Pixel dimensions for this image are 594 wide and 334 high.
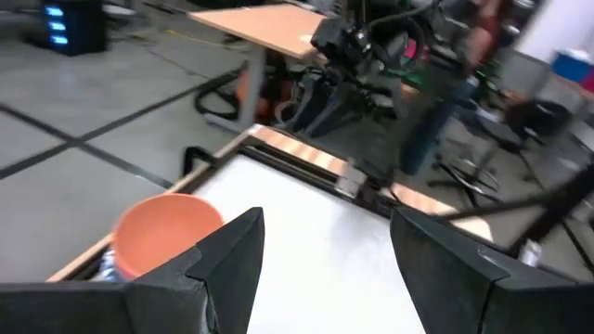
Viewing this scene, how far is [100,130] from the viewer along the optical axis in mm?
2035

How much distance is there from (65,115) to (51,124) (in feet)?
0.502

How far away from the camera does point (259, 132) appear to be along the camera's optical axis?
38.55 inches

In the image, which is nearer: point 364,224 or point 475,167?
point 364,224

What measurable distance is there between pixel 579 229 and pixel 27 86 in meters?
4.621

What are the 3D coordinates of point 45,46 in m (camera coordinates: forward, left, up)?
(2.841, 2.437, 1.177)

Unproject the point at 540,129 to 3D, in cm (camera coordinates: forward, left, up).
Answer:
(195.5, -158.6, 26.7)

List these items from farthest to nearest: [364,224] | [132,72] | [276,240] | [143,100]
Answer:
[132,72]
[143,100]
[364,224]
[276,240]

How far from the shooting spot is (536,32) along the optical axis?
3186 mm

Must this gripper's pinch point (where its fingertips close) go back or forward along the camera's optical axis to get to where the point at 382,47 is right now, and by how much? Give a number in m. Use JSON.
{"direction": "forward", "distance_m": 0.300}

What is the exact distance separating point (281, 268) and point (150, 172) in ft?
4.986

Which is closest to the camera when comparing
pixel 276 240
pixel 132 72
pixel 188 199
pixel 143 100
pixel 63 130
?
pixel 188 199

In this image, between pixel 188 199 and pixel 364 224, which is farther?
pixel 364 224

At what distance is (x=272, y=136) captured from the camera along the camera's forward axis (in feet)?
3.208

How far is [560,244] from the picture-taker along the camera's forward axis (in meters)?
2.346

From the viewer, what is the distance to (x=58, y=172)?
1.636 m

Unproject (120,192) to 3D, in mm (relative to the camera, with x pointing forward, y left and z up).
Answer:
(1631, 982, -124)

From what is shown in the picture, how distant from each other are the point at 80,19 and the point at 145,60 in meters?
0.631

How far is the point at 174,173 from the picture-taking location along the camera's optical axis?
186.8 centimetres

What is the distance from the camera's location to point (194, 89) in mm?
2920

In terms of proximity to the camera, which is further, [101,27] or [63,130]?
[101,27]

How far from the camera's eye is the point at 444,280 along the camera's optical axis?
0.073 meters

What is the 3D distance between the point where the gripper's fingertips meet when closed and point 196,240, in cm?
42.7

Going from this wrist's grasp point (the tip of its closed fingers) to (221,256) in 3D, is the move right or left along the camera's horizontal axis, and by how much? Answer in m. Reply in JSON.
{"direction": "left", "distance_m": 0.028}

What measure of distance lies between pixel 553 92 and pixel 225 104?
3.415m

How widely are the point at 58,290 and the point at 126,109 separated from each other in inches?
105.43

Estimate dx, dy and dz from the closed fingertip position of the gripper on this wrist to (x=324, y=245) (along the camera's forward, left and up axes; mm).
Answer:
(545, -43, -145)
